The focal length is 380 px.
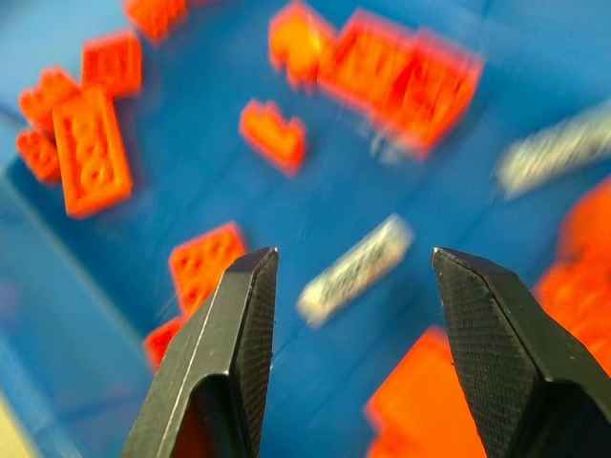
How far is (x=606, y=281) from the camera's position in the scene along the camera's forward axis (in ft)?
0.41

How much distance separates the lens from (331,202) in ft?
0.54

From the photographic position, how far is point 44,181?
7.45 inches

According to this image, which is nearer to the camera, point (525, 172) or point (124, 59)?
point (525, 172)

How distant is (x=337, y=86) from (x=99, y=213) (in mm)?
129

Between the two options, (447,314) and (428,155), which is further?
(428,155)

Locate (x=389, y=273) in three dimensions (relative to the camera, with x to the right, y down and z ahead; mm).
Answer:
(35, 18, 149)

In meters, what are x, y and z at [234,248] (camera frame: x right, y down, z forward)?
(-0.028, 0.008, 0.158)

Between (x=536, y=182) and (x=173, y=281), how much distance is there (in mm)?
155

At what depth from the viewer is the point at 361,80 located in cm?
16.9

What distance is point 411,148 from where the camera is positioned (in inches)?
6.36

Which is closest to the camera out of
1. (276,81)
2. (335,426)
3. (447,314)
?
(447,314)

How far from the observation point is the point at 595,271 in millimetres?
127

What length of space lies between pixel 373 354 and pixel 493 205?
2.96 inches

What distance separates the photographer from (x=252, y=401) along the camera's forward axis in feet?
0.22

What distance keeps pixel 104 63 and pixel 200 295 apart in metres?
0.14

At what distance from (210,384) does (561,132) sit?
0.16 meters

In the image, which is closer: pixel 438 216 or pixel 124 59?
pixel 438 216

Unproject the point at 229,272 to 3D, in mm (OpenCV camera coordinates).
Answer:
(-15, 9, 80)

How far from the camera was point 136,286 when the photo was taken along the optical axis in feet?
0.55

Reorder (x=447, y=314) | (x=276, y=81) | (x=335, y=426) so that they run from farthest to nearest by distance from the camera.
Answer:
(x=276, y=81) → (x=335, y=426) → (x=447, y=314)

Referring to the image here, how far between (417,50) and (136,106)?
0.467ft

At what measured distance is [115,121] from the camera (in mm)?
189
